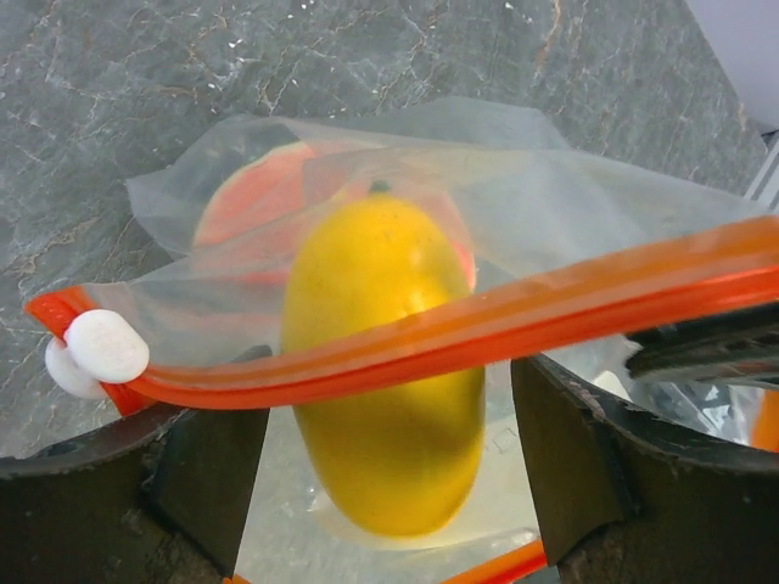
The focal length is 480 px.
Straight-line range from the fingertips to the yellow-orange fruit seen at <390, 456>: 0.035 metres.
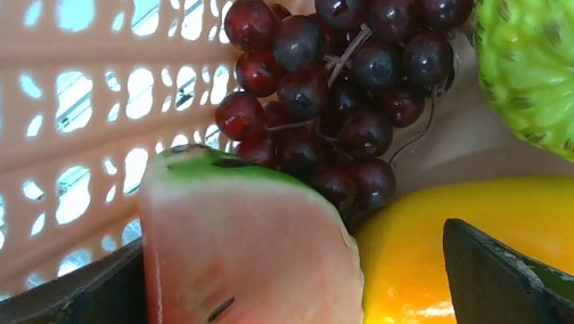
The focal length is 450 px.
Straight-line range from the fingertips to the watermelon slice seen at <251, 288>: 0.041 metres.
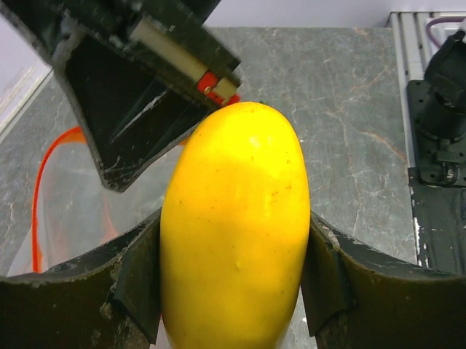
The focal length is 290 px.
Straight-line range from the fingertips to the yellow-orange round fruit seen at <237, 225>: 0.059 metres.
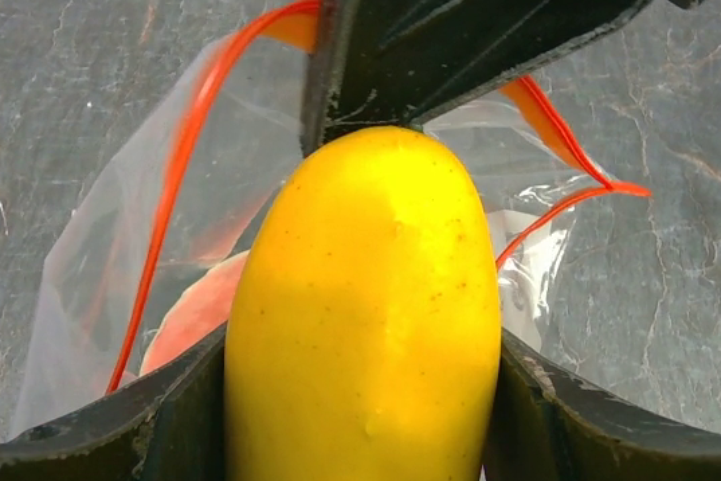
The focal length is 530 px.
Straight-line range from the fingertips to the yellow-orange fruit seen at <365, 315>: 0.062 metres.
